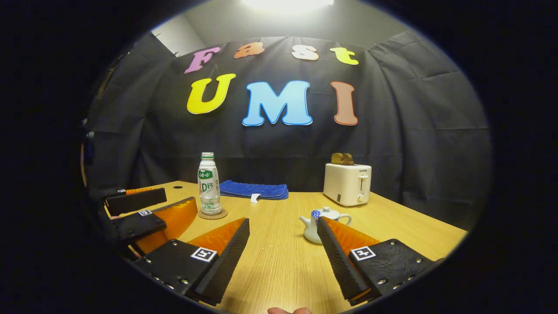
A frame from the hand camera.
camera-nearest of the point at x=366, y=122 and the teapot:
teapot
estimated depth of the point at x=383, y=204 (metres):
0.396
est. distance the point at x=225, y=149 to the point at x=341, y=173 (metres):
0.567
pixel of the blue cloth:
x=254, y=190
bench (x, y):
x=279, y=261
